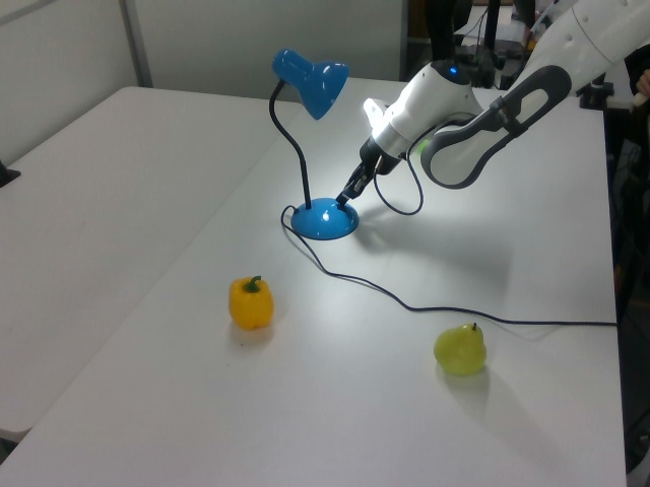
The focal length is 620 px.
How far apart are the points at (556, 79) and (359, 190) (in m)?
0.41
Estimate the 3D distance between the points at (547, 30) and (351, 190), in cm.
42.9
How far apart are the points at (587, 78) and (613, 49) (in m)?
0.05
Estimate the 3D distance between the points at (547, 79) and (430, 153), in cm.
20.7
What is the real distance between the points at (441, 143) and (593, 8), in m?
0.28
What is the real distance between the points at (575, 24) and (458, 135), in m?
0.22
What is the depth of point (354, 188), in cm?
116.1
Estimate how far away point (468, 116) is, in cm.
103.8
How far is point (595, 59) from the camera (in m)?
0.89
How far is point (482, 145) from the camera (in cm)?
96.1
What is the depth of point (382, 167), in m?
1.14
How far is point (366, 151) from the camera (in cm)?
114.3
